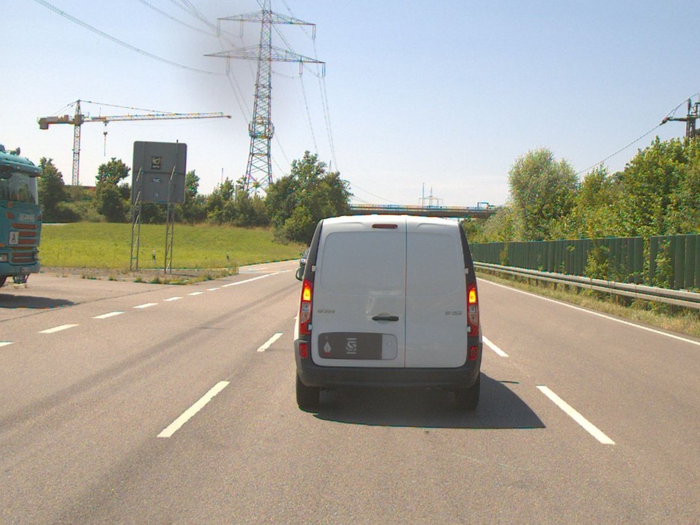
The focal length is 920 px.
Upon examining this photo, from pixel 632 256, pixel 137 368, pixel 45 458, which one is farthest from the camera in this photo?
pixel 632 256

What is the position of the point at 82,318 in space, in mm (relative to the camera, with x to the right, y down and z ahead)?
(-5171, 1038, 18160)

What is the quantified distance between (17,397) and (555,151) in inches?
1954

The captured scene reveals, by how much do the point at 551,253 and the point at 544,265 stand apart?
1489mm

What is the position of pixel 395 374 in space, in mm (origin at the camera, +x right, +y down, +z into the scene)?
(409, 958, 8216)

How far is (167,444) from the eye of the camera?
705 cm

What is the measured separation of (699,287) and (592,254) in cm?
1035

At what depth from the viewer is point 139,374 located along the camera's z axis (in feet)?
35.4

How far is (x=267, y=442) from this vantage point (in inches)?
288

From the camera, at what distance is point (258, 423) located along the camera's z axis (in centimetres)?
792

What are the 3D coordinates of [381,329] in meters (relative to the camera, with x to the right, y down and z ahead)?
(0.28, 0.57, 8.23)

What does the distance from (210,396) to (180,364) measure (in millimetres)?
2532

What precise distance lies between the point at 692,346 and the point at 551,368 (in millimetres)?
4298

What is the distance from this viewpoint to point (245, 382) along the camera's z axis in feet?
34.0

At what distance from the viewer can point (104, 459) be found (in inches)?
260

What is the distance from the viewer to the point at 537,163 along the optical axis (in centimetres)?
5505

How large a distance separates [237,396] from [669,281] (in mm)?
14754

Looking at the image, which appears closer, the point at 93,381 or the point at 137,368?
the point at 93,381

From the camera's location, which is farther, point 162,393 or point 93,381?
point 93,381

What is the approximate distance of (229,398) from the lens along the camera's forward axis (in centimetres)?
918

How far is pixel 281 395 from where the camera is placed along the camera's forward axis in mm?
9446

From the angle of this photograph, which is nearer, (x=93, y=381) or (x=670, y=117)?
(x=93, y=381)

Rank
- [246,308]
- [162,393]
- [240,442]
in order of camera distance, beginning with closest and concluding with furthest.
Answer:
[240,442] < [162,393] < [246,308]
